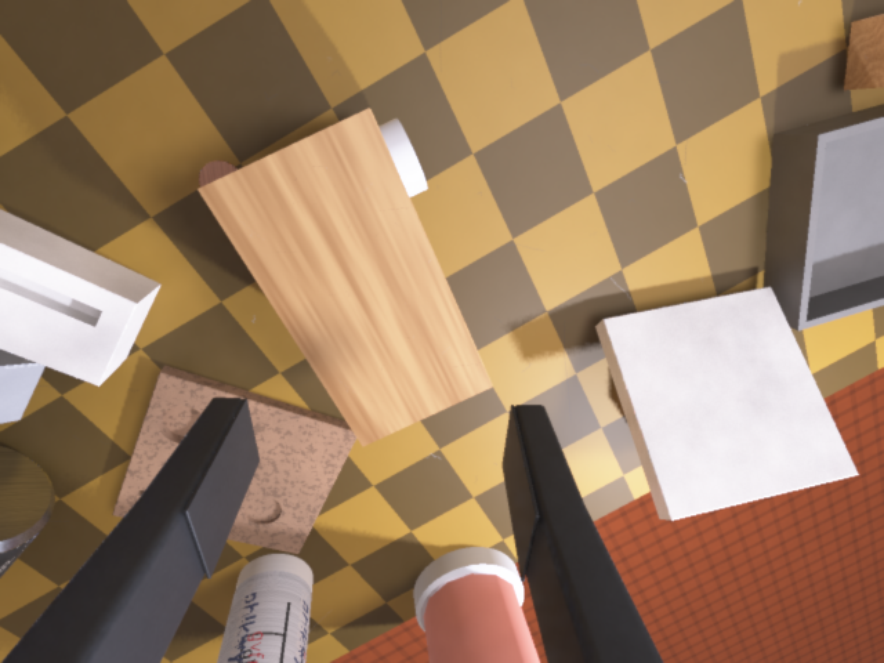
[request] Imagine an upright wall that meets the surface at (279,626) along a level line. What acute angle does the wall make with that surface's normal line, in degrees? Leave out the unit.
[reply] 90
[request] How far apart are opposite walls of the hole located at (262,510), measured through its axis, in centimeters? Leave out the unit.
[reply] 2.4
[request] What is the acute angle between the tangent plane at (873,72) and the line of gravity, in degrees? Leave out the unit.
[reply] 0
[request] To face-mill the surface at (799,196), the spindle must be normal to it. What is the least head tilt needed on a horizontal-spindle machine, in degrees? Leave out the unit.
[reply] 0
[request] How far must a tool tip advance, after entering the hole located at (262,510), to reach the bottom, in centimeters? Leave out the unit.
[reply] 0.3
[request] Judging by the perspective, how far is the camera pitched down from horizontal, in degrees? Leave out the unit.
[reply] 65
